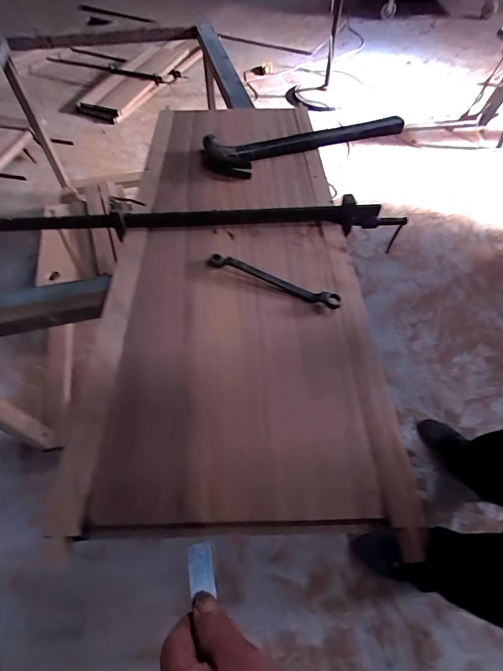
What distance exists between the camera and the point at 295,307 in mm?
459

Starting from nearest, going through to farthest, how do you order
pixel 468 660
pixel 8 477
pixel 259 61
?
pixel 468 660 → pixel 8 477 → pixel 259 61

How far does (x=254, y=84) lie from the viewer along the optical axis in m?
2.19

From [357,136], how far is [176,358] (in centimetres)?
59.7

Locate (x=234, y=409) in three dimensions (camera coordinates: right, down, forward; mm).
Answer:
(-20, 86, 411)

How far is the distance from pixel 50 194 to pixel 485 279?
6.406ft

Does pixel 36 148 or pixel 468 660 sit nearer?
pixel 468 660

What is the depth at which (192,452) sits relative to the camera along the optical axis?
377 millimetres

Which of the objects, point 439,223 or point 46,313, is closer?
point 46,313

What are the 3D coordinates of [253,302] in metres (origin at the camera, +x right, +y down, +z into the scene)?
(0.003, -0.044, 0.466)

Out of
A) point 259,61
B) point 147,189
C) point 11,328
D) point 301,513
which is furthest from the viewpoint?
point 259,61

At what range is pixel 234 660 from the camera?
0.23 metres

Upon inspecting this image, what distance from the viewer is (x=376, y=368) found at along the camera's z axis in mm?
423

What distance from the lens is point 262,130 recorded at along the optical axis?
2.431ft

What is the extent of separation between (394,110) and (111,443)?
8.702ft

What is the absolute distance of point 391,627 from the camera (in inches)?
35.79

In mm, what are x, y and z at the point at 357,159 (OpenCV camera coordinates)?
(548, -914, 1772)

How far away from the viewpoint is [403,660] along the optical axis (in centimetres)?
87.3

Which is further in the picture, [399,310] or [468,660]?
[399,310]

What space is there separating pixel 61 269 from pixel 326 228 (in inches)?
39.25

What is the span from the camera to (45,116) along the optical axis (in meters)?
1.70

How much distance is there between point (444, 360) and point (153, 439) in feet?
3.91

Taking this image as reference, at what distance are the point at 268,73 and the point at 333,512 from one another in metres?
2.75
